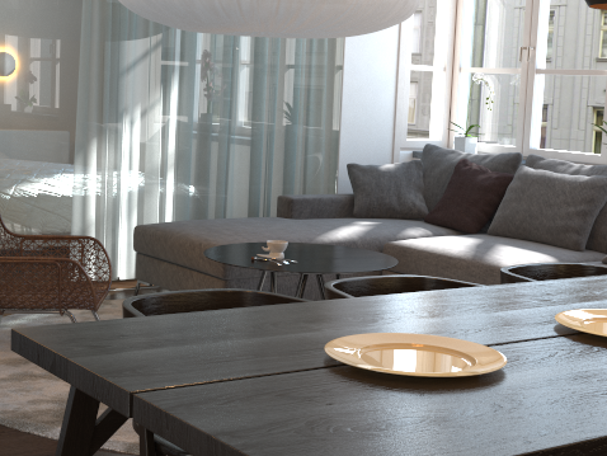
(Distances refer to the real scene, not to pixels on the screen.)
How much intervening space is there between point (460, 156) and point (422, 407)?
5066mm

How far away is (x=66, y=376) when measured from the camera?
2100 millimetres

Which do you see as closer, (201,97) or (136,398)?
(136,398)

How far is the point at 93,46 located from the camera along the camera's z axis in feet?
20.2

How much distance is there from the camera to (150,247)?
6.05m

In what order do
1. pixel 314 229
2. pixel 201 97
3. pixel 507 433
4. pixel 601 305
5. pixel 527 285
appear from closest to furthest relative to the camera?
pixel 507 433 → pixel 601 305 → pixel 527 285 → pixel 314 229 → pixel 201 97

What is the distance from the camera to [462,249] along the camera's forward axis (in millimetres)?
5676

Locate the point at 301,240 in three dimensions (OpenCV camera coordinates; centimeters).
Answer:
(-1, 7, 577)

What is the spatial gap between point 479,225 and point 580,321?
3.71 metres

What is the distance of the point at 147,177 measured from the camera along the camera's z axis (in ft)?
21.2

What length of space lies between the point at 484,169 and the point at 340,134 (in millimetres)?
1100

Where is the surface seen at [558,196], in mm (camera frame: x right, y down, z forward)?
(1343, -168, 5938)

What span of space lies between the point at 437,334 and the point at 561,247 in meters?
3.53

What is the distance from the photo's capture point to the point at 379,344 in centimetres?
230

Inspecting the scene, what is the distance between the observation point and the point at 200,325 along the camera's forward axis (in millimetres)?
2433

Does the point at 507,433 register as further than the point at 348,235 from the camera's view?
No

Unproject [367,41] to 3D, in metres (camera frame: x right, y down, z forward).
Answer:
(0.41, -1.21, 7.25)

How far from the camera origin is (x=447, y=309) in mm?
2755

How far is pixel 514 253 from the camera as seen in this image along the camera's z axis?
18.3 ft

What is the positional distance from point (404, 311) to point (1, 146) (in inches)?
148

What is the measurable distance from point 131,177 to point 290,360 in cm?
436

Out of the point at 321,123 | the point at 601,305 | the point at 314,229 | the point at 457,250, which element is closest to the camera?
the point at 601,305

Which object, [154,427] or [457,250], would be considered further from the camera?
[457,250]
